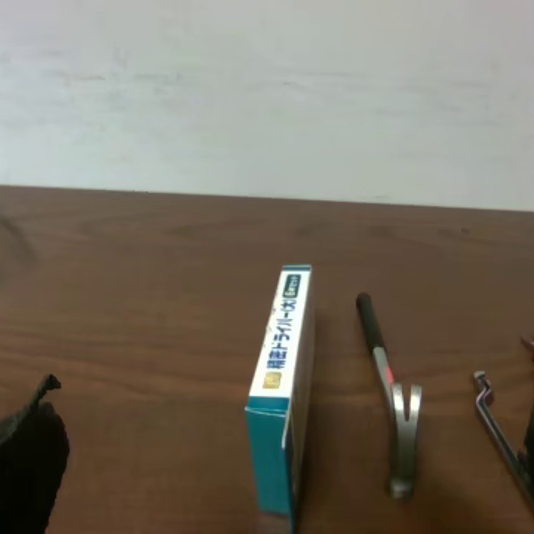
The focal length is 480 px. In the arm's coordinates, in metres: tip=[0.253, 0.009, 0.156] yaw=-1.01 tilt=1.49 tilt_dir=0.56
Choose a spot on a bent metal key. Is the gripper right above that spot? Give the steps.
Bent metal key: pixel (496, 432)
Spot straight below the gripper: below the picture
Offset right in the picture ≈ 0.134 m
Offset up in the picture ≈ 0.151 m
Picture right, in the arm's axes = (cos(yaw), sin(yaw)) = (cos(-1.01), sin(-1.01)) = (0.532, -0.847)
Picture up, in the arm's axes = (-sin(yaw), cos(yaw)) = (0.847, 0.532)
Move = offset right * picture right + offset up * picture up = 0.134 * (0.532, -0.847) + 0.151 * (0.847, 0.532) = (0.199, -0.033) m
Target = tip + move = (0.253, 0.009) + (0.199, -0.033) = (0.452, -0.024) m
Distance to move = sqrt(0.199^2 + (-0.033)^2) = 0.202 m
Lined up (within 0.02 m)? 0.202 >= 0.02, so no
